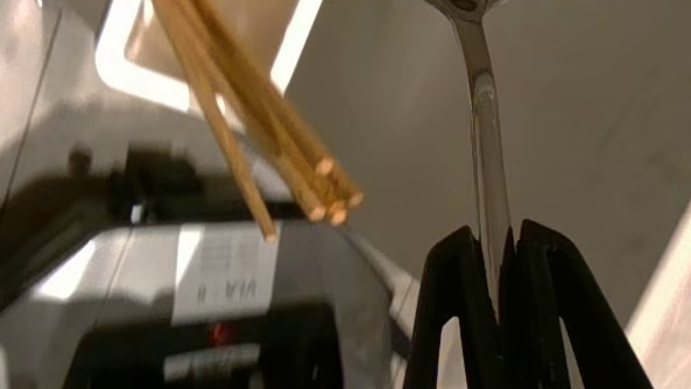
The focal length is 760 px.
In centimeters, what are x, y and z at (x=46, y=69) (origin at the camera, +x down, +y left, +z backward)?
(-12.6, 30.6, -85.0)

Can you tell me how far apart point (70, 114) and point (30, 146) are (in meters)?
0.053

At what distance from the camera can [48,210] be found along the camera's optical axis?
887mm

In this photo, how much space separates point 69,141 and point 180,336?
0.908 ft

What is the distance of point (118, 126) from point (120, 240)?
0.833 feet

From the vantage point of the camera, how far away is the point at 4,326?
66.8cm

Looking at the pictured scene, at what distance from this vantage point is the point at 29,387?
68.8 cm

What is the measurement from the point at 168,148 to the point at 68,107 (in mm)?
114

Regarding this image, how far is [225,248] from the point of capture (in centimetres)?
73.2

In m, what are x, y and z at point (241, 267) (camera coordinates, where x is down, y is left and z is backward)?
(0.072, 0.098, -0.747)

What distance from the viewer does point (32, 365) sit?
0.683 metres

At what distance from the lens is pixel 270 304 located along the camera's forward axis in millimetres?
779

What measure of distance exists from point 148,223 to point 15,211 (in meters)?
0.245

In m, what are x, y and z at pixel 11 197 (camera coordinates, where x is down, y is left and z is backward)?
(0.007, 0.355, -0.870)

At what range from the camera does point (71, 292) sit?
26.69 inches

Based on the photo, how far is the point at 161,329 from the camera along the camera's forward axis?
2.380 feet

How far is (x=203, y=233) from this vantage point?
71.6 centimetres
